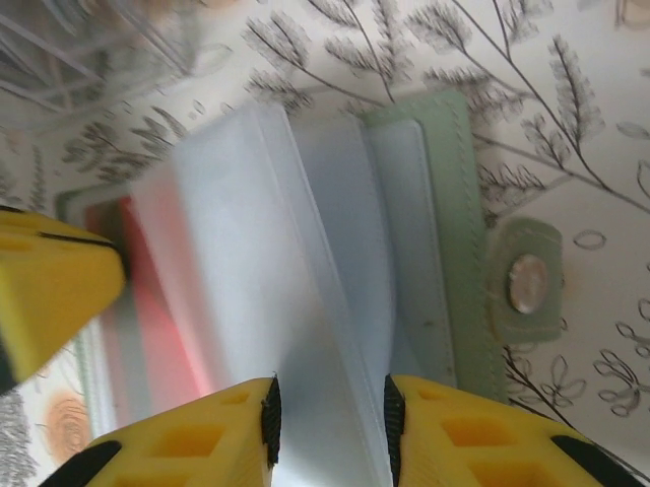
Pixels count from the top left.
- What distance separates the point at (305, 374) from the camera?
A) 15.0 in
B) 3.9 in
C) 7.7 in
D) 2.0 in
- B
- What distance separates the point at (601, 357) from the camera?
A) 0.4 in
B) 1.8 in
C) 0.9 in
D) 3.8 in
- D
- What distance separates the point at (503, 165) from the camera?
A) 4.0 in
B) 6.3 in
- A
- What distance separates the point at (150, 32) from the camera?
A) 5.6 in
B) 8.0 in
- A
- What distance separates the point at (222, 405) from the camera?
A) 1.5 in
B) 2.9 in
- B
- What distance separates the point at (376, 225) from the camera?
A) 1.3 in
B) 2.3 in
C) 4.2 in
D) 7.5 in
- C
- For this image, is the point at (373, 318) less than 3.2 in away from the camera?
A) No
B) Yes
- A
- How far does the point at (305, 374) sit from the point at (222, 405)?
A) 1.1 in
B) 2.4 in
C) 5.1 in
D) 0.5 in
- A
